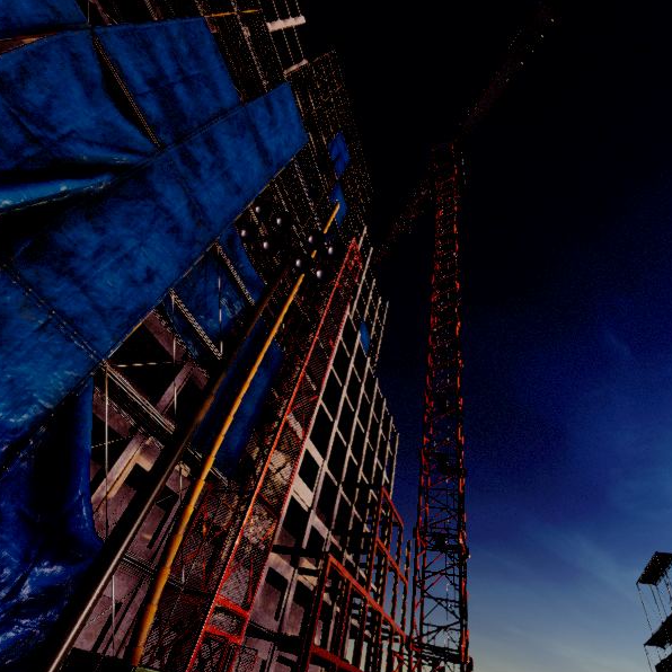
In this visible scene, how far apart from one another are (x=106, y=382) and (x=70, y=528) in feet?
13.6

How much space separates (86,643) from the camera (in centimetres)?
1574

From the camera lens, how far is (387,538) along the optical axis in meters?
31.3

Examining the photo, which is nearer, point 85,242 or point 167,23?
point 85,242

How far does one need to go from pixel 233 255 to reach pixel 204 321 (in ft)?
13.2

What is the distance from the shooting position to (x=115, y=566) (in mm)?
5175

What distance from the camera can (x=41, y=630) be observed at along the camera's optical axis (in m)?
9.38

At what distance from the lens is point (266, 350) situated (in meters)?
20.3

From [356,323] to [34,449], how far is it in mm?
42833

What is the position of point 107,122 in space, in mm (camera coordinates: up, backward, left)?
(7191, -12487, 7681)

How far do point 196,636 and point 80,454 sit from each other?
794 centimetres

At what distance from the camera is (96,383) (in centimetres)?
1281

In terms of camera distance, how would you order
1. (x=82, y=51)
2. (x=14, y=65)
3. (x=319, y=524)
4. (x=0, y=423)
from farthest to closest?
1. (x=319, y=524)
2. (x=82, y=51)
3. (x=14, y=65)
4. (x=0, y=423)

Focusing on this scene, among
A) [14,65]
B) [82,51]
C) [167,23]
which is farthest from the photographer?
[167,23]

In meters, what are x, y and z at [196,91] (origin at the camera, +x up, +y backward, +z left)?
(11.34, -17.14, 6.46)

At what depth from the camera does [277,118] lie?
24.3 m

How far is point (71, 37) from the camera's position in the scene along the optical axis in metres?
11.7

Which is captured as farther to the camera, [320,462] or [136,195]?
[320,462]

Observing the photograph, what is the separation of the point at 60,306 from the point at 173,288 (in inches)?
173

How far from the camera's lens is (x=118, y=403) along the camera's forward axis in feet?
44.0

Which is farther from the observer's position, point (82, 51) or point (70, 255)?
point (82, 51)

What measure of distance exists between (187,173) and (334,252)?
950 centimetres

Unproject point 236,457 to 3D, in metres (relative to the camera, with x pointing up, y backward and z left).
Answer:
(-5.72, -17.02, 4.68)
